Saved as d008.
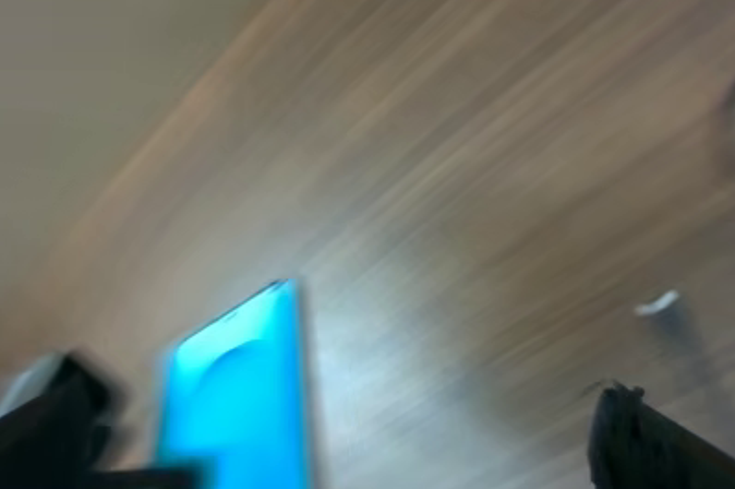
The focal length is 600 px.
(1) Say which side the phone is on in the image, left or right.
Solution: left
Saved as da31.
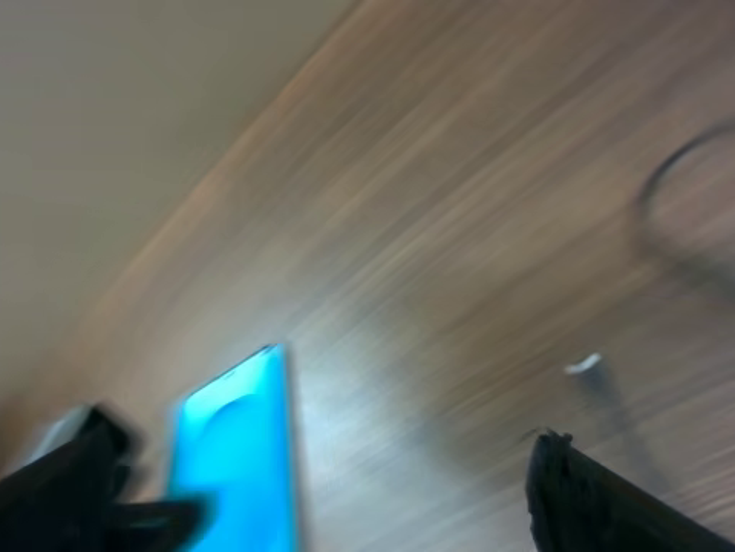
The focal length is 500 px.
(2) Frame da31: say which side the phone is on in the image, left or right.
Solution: left
